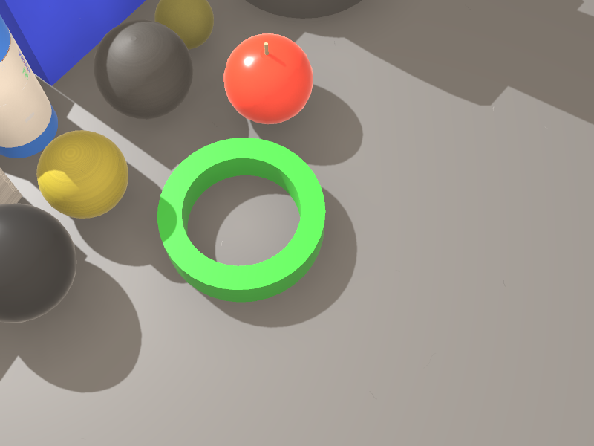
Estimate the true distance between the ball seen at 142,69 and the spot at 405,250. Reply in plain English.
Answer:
0.206m or so.
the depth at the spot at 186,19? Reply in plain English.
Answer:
Close to 0.502m.
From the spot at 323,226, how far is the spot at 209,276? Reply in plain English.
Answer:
I get 0.077m.
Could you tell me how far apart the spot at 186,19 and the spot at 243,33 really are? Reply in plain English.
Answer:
That's roughly 0.055m.
